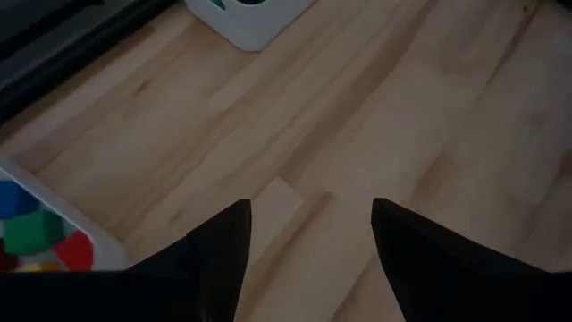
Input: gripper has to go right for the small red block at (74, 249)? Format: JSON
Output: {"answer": false}
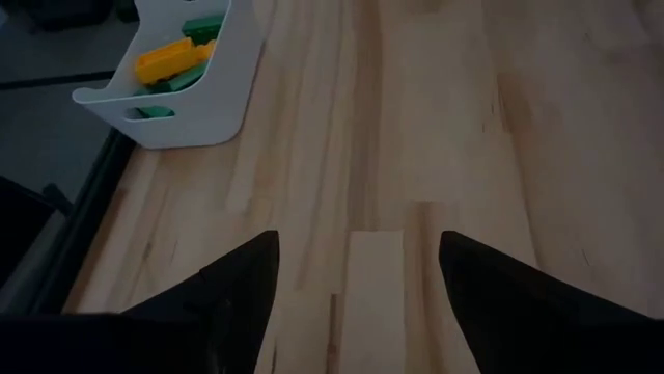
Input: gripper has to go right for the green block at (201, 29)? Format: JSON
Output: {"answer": false}
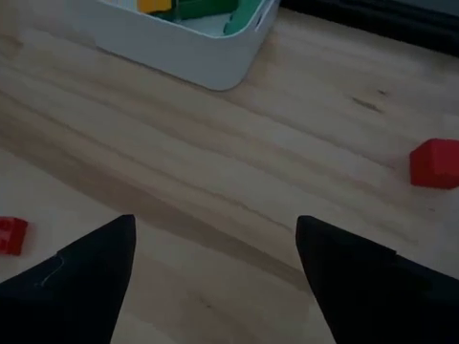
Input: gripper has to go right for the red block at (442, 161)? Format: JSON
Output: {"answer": true}
